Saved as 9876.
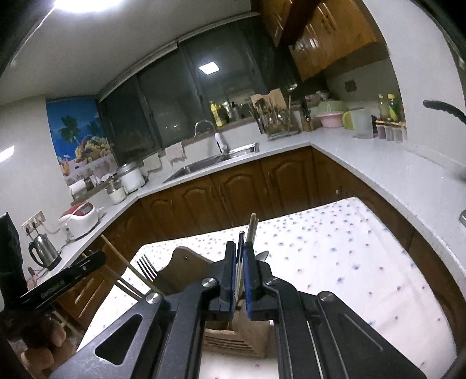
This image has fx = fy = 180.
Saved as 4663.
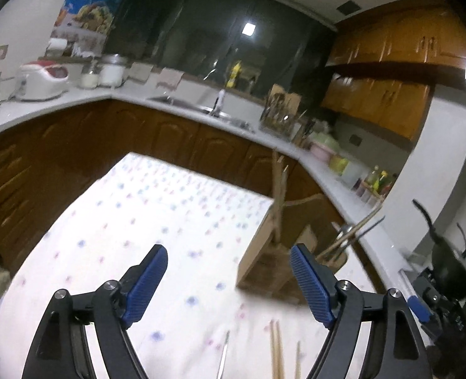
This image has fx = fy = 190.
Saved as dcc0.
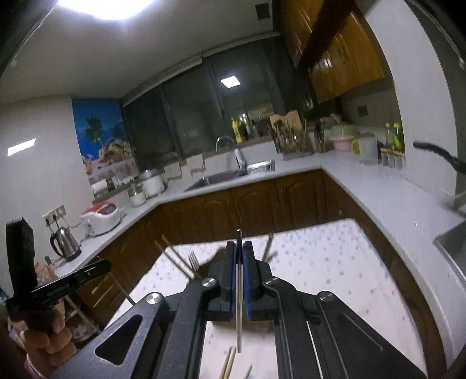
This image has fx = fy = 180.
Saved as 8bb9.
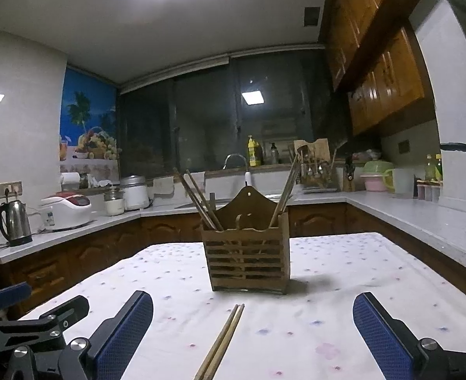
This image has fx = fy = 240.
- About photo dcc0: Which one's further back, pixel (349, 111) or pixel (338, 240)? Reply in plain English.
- Pixel (349, 111) is the more distant one.
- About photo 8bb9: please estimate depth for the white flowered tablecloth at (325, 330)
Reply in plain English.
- It's 9.9 inches away.
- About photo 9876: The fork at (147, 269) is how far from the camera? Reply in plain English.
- Roughly 9.0 inches from the viewpoint.
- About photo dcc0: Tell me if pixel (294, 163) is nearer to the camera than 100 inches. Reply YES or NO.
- YES
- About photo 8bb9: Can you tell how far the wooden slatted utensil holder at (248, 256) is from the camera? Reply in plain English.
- Around 15.6 inches.
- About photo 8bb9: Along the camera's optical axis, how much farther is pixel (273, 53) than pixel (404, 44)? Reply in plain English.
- The gap is 54.8 inches.
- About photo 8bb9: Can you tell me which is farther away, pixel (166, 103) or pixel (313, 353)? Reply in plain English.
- It would be pixel (166, 103).
